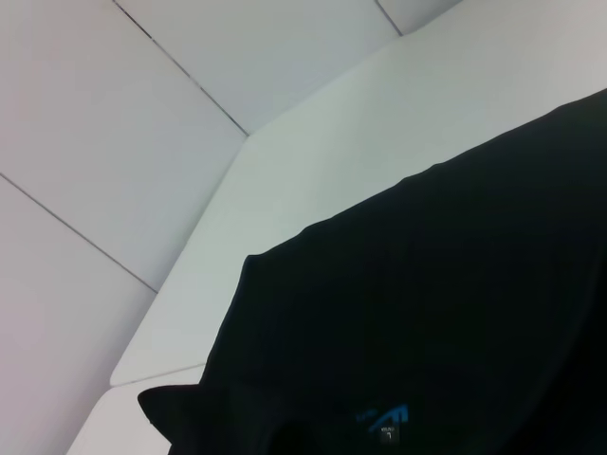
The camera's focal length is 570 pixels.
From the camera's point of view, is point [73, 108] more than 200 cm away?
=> No.
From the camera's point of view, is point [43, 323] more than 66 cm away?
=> Yes.
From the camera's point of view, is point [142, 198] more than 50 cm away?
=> Yes.
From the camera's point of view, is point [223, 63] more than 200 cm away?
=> No.
